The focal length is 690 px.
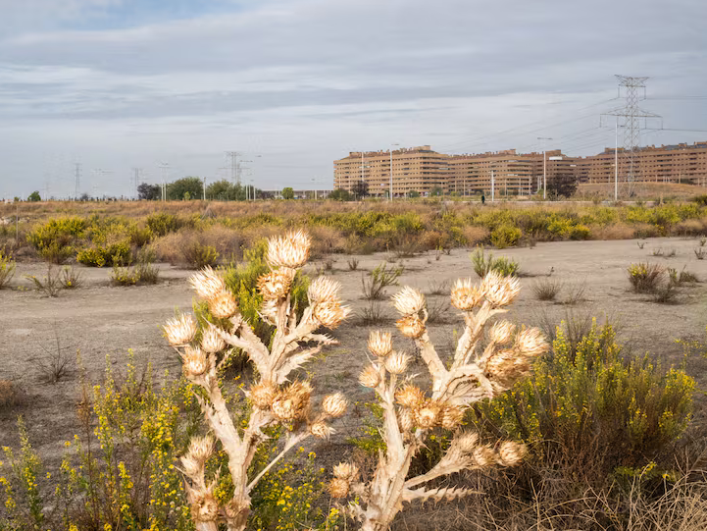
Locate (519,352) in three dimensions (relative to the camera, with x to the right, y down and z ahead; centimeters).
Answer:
(40, 21, 168)

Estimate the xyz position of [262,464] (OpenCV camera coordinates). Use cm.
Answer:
(-41, 90, 311)

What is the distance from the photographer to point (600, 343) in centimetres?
628

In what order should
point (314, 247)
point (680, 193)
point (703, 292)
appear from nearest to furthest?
point (703, 292) < point (314, 247) < point (680, 193)

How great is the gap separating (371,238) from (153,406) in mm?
18214

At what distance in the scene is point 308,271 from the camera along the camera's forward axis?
581 inches

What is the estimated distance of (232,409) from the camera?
13.7 ft

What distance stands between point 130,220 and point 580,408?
24467 mm

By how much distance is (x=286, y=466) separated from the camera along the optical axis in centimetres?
319

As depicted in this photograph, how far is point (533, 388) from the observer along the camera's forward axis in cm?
389

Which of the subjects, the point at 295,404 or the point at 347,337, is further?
the point at 347,337

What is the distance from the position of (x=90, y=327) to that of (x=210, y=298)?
26.2 ft

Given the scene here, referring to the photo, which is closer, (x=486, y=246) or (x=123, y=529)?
(x=123, y=529)

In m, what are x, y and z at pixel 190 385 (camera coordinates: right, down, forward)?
(-0.94, 0.69, 3.97)

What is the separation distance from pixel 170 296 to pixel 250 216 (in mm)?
19113

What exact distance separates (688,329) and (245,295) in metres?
5.30

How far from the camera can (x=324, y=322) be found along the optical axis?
156 cm

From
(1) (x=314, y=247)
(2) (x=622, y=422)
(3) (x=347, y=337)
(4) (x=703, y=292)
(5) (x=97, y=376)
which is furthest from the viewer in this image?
(1) (x=314, y=247)

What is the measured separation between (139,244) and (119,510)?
1753 centimetres

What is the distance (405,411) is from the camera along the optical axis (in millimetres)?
1766

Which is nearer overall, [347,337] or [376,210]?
[347,337]

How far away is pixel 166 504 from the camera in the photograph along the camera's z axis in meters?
2.93

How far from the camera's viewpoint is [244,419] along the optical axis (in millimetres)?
3354
